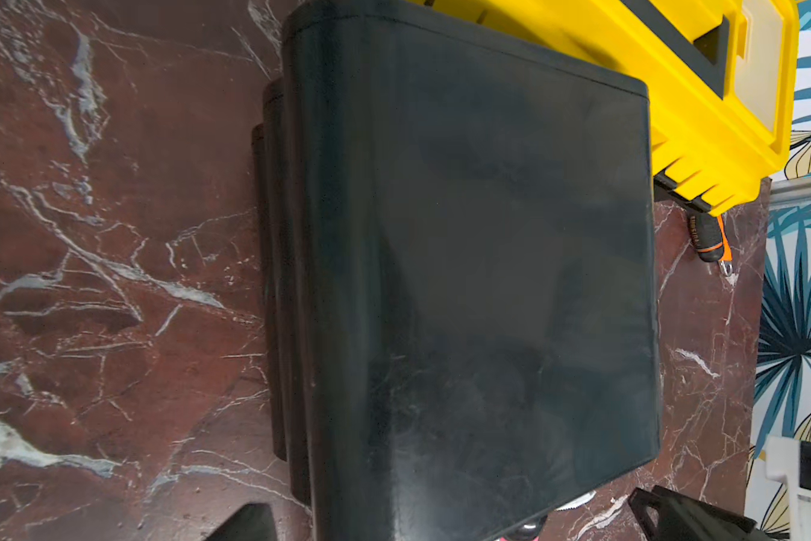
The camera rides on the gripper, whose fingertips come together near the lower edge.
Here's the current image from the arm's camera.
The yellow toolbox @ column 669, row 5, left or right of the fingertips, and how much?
Looks like 12.9 centimetres right.
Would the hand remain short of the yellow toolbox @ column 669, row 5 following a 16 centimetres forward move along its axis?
Yes
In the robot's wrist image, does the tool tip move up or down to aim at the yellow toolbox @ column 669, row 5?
Looks like up.
